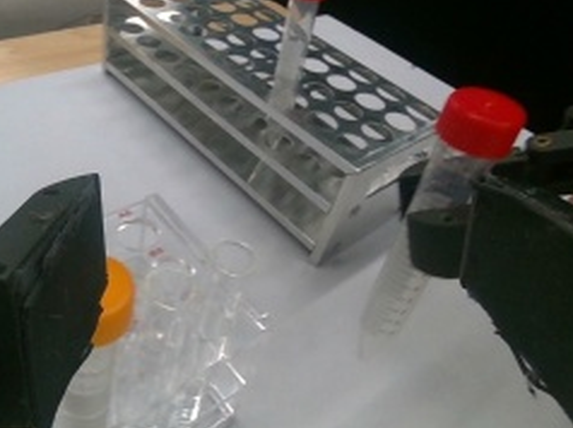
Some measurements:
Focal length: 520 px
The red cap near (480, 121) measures 2.0 cm across.
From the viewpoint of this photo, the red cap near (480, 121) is 13.7 cm away.
